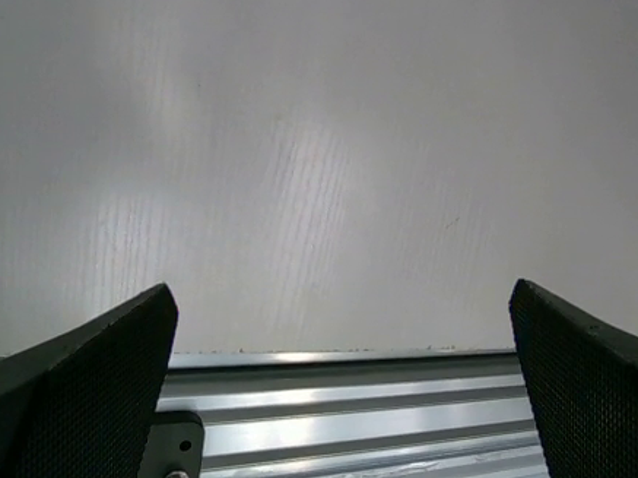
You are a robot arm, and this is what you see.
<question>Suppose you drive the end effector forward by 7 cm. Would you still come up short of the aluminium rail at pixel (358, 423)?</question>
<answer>no</answer>
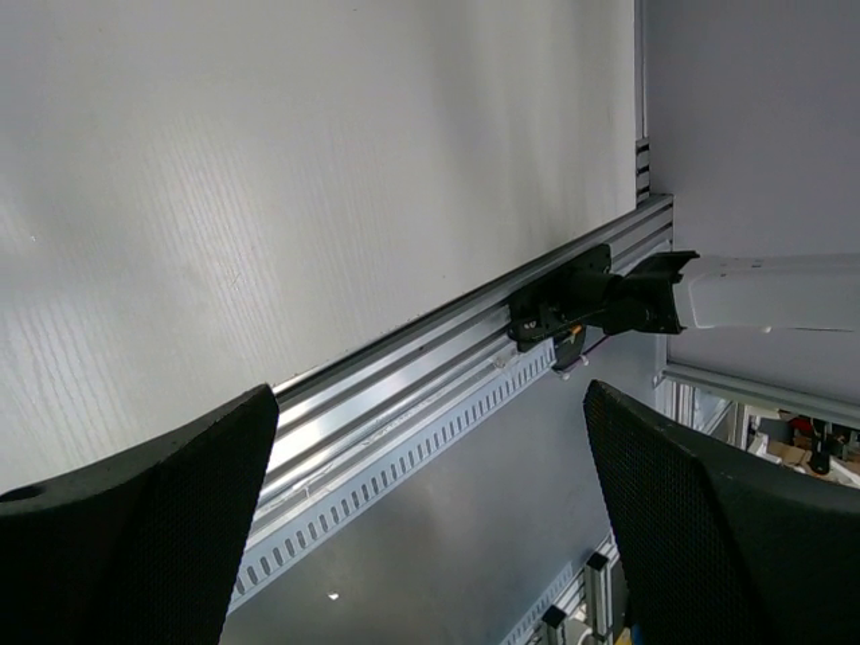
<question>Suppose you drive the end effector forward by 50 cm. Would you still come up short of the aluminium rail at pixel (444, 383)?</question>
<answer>no</answer>
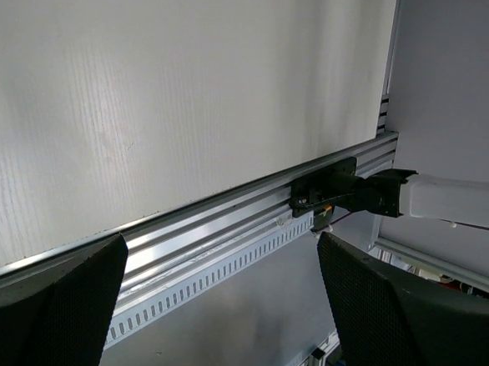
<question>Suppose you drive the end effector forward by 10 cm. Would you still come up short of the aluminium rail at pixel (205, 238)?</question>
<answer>yes</answer>
